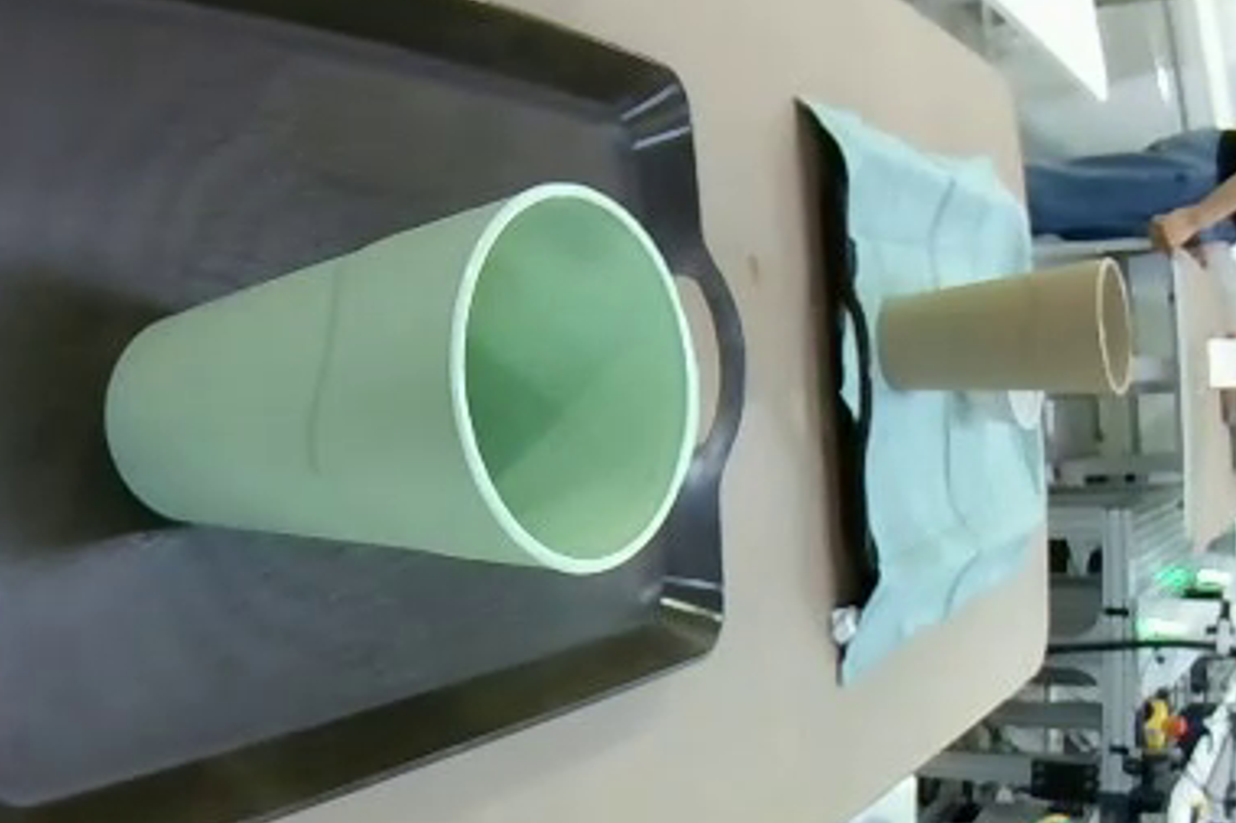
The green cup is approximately 7 centimeters in width.
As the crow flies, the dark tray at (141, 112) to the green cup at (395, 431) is 18 centimeters.
